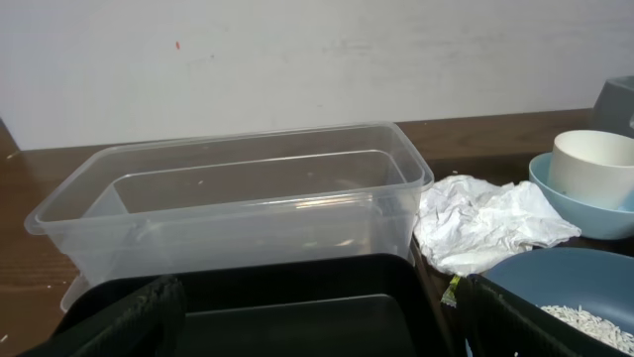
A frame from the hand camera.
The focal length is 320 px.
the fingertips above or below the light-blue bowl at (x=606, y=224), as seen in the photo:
Below.
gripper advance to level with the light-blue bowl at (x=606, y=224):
7.0 inches.
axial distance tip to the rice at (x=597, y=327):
3.7 inches.
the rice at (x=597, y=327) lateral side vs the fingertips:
Right.
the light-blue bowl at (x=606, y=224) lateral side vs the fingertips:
Right.
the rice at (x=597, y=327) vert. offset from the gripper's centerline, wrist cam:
Down 5.2 inches.
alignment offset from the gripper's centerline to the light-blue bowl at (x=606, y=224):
Right 10.6 inches, down 3.8 inches.
